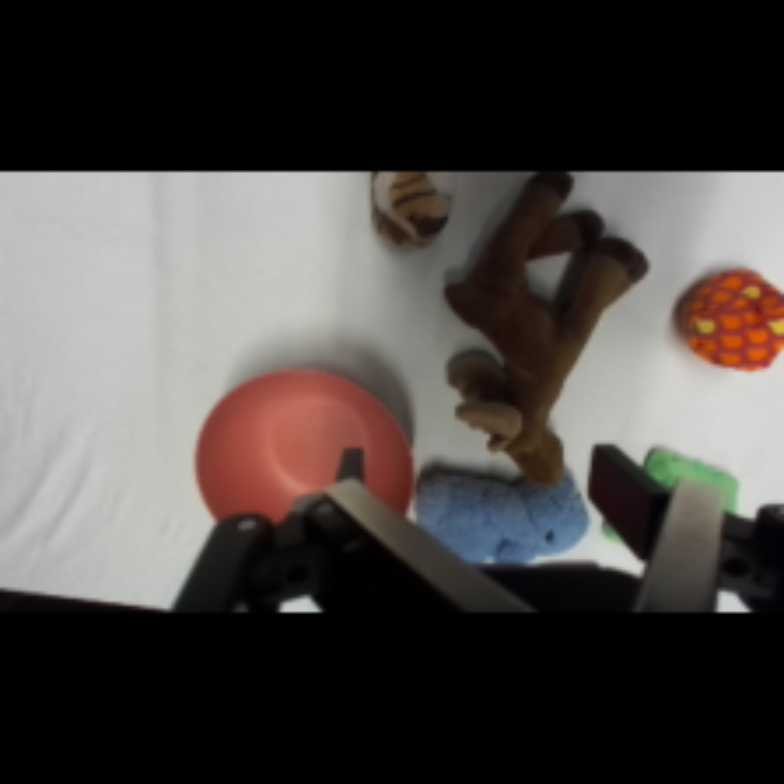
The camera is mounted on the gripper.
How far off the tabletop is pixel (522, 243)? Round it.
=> 4 cm
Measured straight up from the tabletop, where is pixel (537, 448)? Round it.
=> 4 cm
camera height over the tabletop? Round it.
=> 35 cm
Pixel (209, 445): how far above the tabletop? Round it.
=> 5 cm
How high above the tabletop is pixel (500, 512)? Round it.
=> 4 cm
